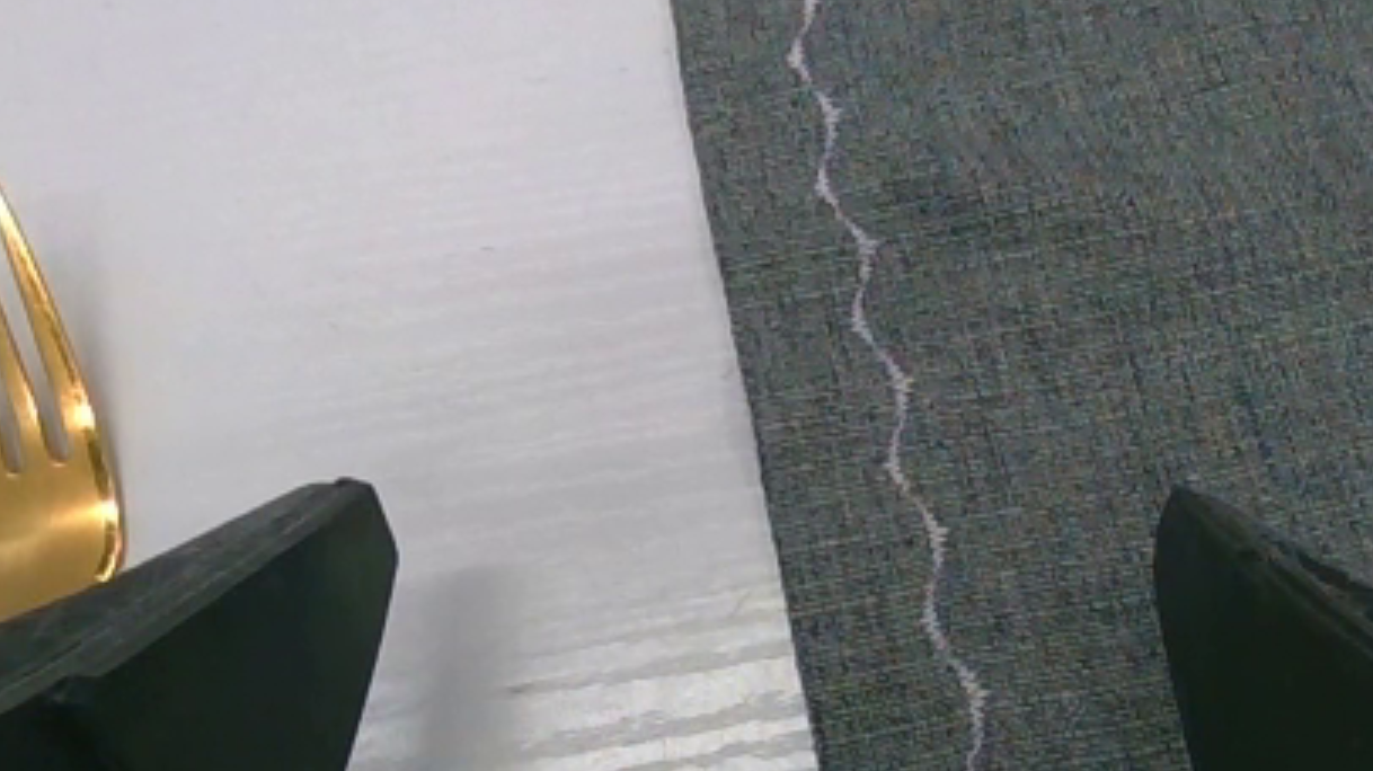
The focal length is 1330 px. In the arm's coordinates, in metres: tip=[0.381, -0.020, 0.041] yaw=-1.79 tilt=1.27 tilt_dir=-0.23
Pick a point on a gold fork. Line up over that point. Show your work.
Gold fork: pixel (28, 512)
Where the gripper would land: (768, 568)
Offset right in the image ≈ -0.098 m
Offset up in the image ≈ 0.005 m
Image right, in the arm's axes = (cos(yaw), sin(yaw)) = (cos(-1.79), sin(-1.79)) = (-0.217, -0.976)
Image up, in the arm's axes = (-sin(yaw), cos(yaw)) = (0.976, -0.217)
Move = offset right × image right + offset up × image up = -0.098 × (-0.217, -0.976) + 0.005 × (0.976, -0.217) = (0.026, 0.095) m
New position = tip + move = (0.381, -0.020) + (0.026, 0.095) = (0.407, 0.075) m
Length of the move = √(0.026² + 0.095²) = 0.098 m
Lined up before moving (within 0.02 m)? 0.098 ≥ 0.02, so no
